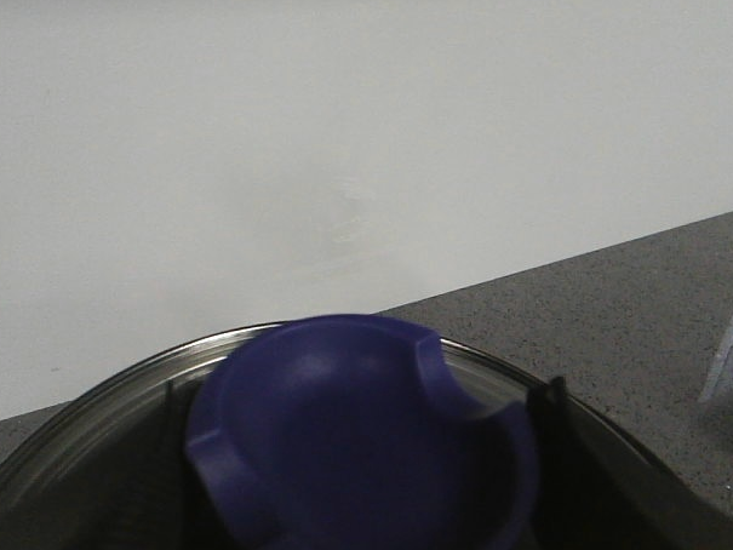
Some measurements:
What's the distance between the point at column 540, row 343 and the point at column 484, row 362? (in centimeters) Just the number. -> 25.1
What distance separates the point at column 412, row 91 from the camera? (in centimeters) Just the number. -> 38.4
the point at column 549, row 233 further from lens than the point at column 540, row 343 -> yes
Could you estimate how far the point at column 38, row 435 is from the camera? (in centimeters) Just the number. -> 16.7
Say the depth of the point at column 484, row 362. (in centimeters) Just the number. -> 18.6
